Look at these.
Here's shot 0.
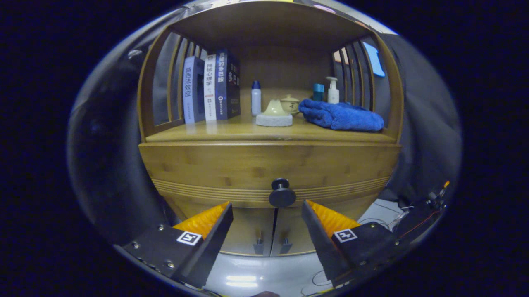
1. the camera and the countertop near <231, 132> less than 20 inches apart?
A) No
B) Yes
B
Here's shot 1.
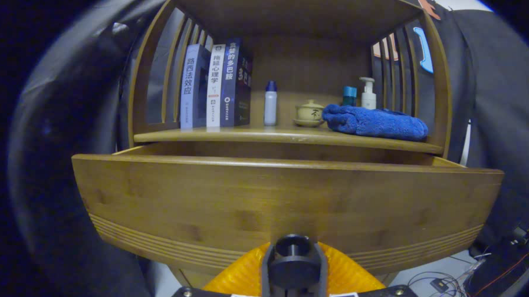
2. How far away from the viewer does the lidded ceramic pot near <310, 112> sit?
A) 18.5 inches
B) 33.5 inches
A
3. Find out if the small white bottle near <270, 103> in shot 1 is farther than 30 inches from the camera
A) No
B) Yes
A
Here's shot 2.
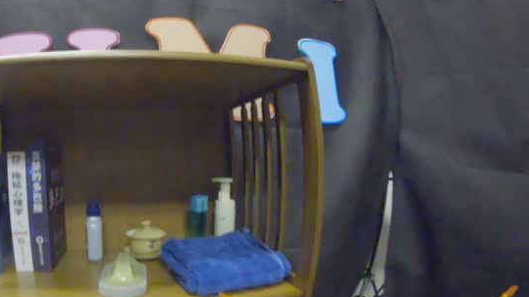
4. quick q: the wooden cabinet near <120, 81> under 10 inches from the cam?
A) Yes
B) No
B
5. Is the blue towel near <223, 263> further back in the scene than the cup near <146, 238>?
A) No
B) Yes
A
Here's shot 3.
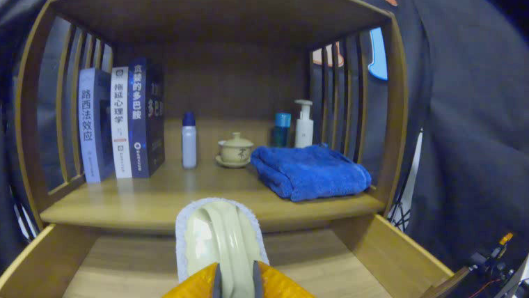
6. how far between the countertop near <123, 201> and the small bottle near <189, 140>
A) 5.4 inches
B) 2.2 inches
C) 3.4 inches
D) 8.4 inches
D
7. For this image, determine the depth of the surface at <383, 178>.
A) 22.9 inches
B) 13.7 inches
B
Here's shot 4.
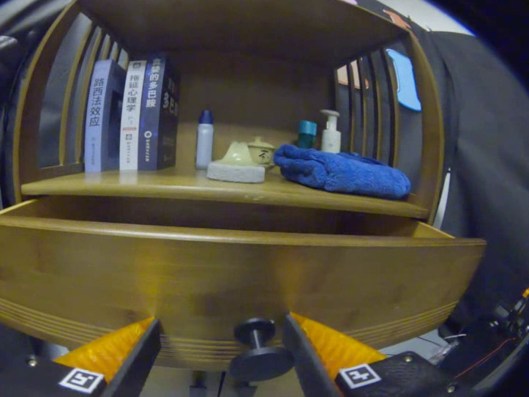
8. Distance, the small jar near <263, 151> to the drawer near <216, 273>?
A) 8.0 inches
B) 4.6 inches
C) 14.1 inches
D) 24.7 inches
C
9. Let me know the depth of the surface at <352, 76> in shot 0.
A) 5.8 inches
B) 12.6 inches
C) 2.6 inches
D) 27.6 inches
B
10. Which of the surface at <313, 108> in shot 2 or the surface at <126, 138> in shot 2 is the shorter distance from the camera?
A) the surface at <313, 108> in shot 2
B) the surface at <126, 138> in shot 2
A
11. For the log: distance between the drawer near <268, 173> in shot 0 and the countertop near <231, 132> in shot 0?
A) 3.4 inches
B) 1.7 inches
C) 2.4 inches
A
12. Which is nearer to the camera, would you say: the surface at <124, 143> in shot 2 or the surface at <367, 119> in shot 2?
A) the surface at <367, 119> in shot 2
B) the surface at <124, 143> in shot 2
B
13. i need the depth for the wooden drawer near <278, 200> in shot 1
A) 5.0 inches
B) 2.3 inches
A
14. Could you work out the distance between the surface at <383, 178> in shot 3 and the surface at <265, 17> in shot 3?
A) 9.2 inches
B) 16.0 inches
B
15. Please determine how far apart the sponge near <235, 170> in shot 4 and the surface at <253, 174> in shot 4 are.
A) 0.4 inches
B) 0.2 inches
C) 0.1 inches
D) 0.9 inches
D
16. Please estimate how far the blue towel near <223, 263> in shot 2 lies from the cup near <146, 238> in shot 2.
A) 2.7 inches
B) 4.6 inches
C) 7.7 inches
C
